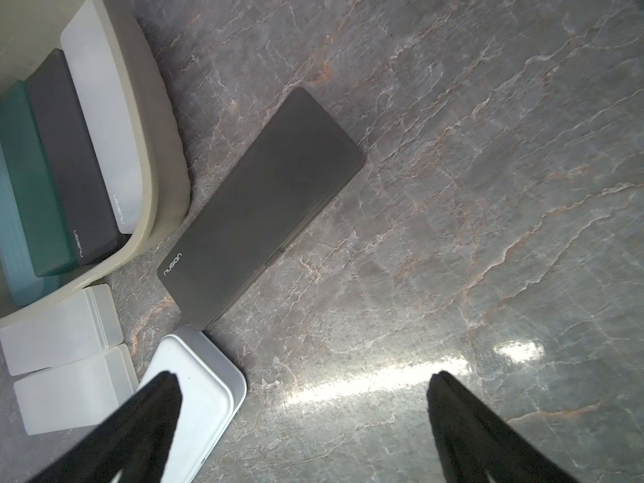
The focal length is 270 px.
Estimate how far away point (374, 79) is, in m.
0.193
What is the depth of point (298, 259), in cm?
22.3
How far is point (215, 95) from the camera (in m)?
0.238
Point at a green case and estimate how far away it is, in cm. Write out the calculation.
Location: (42, 217)
Opposite edges: (7, 90), (57, 274)
Span in pixels = √((57 − 7)² + (274 − 90)²) = 191 px
True span ≈ 19.1 cm
Depth = focal length × true span / span in pixels = 270 × 19.1 / 191 = 27.0 cm
